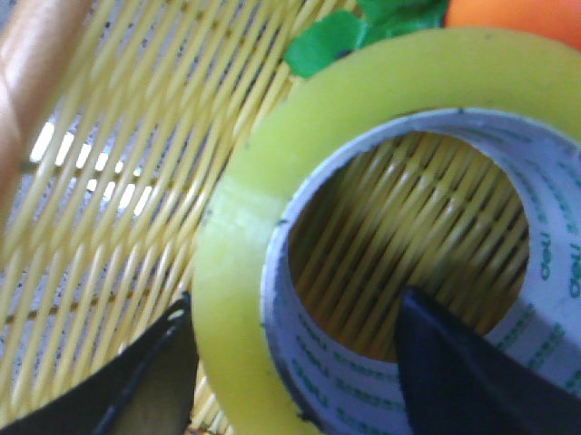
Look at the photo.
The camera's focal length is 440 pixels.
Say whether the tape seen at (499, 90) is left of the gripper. no
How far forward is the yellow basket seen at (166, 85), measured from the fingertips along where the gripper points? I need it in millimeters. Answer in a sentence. The along-axis distance from the fingertips to the yellow basket seen at (166, 85) works out to 21mm.
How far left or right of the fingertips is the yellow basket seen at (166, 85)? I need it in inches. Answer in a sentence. Centering the tool tip on the yellow basket seen at (166, 85) calls for a sideways translation of 1.3in left.
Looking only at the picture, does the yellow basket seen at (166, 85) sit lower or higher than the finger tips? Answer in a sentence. The yellow basket seen at (166, 85) is higher in the picture.
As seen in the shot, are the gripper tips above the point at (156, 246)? No.
